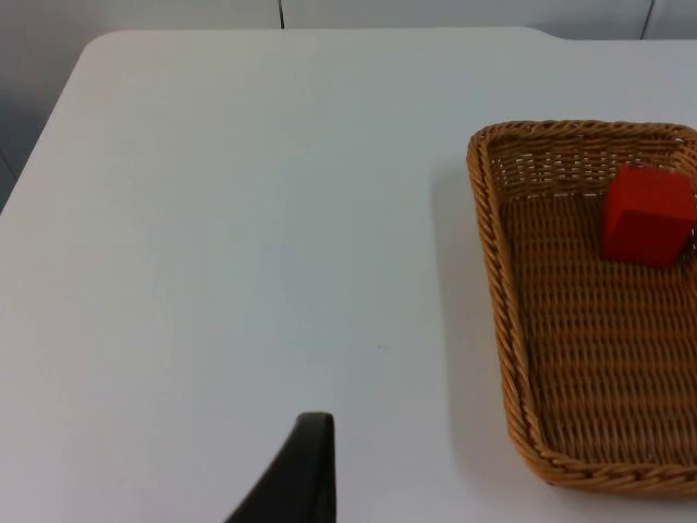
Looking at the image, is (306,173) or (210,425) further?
(306,173)

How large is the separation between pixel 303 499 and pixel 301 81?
616mm

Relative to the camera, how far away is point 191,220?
552 mm

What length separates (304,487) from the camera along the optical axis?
0.117 meters

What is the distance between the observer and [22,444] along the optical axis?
0.425 m

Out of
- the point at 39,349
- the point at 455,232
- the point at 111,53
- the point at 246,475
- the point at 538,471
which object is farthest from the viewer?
the point at 111,53

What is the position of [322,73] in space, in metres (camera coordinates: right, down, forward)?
(-0.031, -0.207, 0.691)

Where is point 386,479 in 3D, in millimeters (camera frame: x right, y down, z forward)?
(20, 125, 409)

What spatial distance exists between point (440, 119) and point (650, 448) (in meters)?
0.357

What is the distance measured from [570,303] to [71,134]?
468mm

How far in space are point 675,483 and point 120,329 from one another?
365 mm

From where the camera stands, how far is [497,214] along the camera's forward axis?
0.470m

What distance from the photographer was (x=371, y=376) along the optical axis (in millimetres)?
455

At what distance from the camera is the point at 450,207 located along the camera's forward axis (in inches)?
22.05

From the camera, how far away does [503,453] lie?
1.370 feet

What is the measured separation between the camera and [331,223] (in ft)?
1.802

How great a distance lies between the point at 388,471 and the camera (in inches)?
16.23

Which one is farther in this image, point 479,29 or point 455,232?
point 479,29

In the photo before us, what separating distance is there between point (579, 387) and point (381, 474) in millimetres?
140

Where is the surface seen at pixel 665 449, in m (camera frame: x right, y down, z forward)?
(0.189, 0.106, 0.407)

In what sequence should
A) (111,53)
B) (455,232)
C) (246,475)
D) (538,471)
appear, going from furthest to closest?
(111,53), (455,232), (246,475), (538,471)

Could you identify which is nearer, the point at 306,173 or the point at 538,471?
the point at 538,471

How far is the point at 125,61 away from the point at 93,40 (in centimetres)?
5.9
